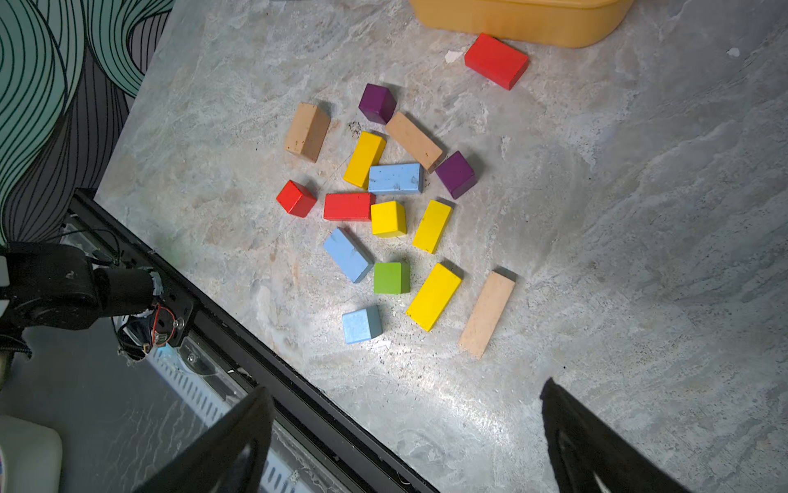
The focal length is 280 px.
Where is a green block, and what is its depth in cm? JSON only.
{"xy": [390, 278], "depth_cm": 28.7}
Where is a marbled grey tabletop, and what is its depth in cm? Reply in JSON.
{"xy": [639, 214], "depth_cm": 25.0}
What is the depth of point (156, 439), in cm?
38.1
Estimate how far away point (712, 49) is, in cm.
24.8
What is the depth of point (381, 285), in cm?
28.9
